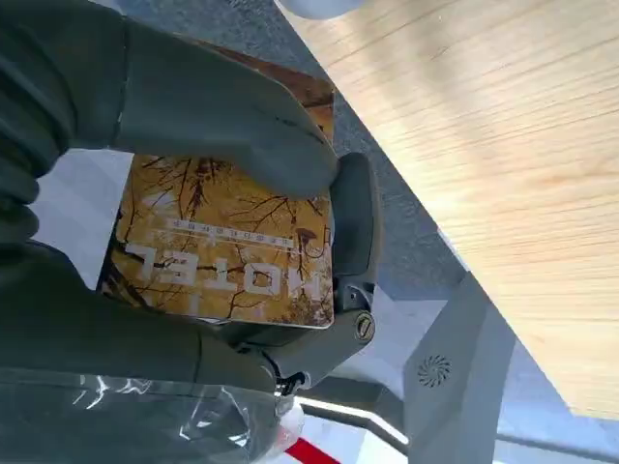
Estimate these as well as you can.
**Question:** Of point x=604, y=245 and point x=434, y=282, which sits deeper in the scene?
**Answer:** Point x=434, y=282

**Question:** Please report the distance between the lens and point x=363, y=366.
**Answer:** Roughly 2.765 meters

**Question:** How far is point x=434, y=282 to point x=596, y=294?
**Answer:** Roughly 1.445 meters

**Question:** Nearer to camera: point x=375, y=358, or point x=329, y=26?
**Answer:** Point x=329, y=26

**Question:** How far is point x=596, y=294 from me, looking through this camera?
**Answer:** Roughly 0.240 meters

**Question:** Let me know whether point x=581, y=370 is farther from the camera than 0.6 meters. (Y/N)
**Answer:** N

